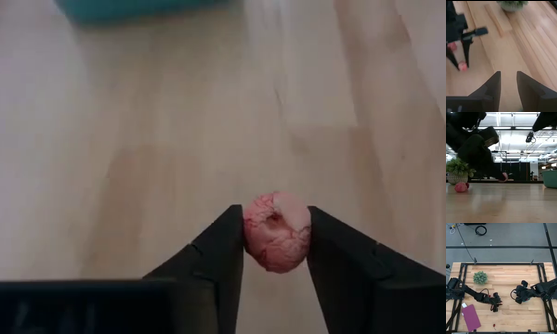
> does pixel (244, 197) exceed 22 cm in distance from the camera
no
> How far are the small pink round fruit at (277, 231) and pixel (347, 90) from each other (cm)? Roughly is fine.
The 3D distance between the small pink round fruit at (277, 231) and pixel (347, 90) comes to 14 cm.
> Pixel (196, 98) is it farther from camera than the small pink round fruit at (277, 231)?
yes
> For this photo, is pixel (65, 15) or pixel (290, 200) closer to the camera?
Of pixel (65, 15) and pixel (290, 200), nearest the camera position is pixel (290, 200).
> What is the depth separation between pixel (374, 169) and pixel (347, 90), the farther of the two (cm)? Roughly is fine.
The additional distance from the camera to pixel (347, 90), beyond pixel (374, 169), is 3 cm.
